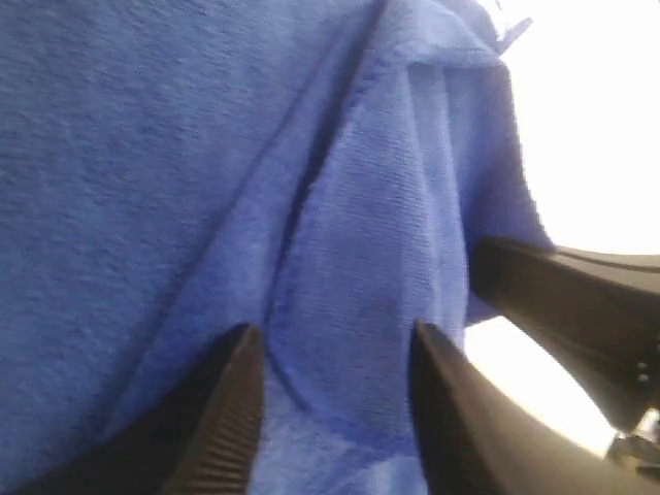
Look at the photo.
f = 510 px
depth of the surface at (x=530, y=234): 191 millimetres
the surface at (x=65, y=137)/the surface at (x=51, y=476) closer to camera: the surface at (x=51, y=476)
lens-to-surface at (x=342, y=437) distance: 146 millimetres
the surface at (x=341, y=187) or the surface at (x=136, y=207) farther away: the surface at (x=341, y=187)
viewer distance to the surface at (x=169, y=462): 66 millimetres
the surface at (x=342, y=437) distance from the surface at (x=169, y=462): 89 millimetres
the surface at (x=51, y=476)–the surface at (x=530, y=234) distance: 171 millimetres
